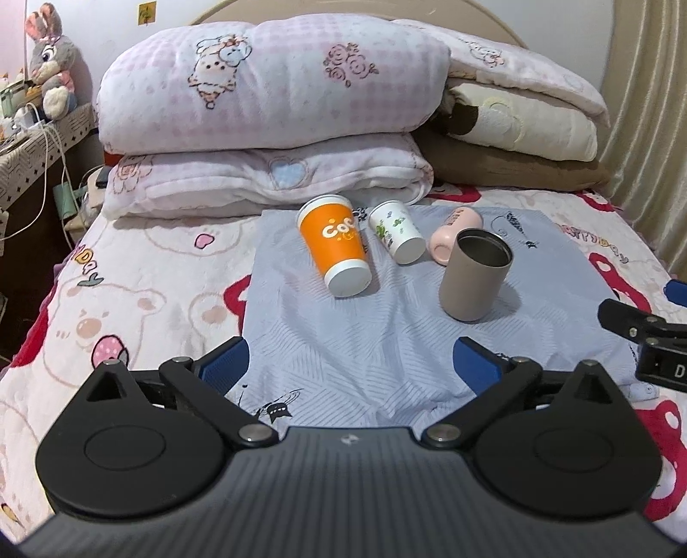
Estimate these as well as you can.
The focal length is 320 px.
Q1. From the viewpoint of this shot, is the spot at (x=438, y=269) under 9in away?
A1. nope

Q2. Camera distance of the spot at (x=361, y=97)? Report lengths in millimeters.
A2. Approximately 456mm.

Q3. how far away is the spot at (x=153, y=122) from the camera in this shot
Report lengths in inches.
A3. The spot at (x=153, y=122) sits about 15.7in away.

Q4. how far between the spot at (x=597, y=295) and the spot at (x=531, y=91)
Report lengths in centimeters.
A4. Around 50.8cm.

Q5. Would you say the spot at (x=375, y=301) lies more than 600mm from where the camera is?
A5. nope

